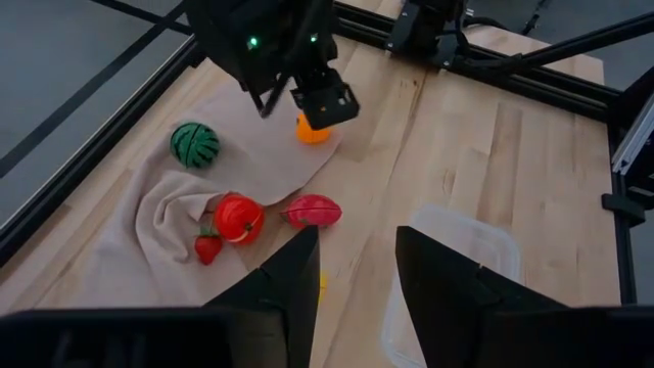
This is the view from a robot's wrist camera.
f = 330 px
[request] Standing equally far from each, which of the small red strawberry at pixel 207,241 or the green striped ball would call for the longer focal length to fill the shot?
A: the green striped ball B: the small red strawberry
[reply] B
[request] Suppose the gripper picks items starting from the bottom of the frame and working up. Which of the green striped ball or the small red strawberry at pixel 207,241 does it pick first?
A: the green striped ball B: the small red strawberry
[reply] B
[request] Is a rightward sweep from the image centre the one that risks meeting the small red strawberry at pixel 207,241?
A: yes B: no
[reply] B
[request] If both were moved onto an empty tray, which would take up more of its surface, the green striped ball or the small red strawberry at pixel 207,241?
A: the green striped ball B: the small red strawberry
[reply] A
